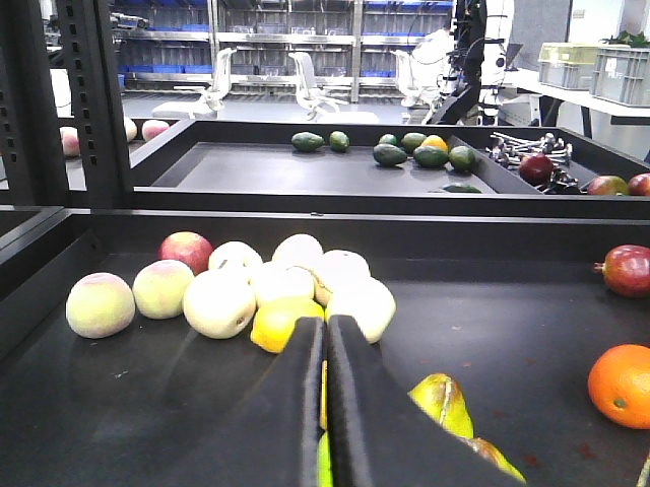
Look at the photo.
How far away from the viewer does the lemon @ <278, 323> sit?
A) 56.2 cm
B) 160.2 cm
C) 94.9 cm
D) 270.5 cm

A

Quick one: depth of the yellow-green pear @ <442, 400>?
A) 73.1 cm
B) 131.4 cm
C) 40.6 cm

C

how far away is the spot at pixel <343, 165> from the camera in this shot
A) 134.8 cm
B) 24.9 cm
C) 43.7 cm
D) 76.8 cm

A

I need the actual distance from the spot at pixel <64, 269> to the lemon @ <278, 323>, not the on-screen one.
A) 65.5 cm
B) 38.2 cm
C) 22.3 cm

B

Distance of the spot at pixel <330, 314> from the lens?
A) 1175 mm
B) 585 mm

B

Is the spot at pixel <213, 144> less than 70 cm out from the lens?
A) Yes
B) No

B

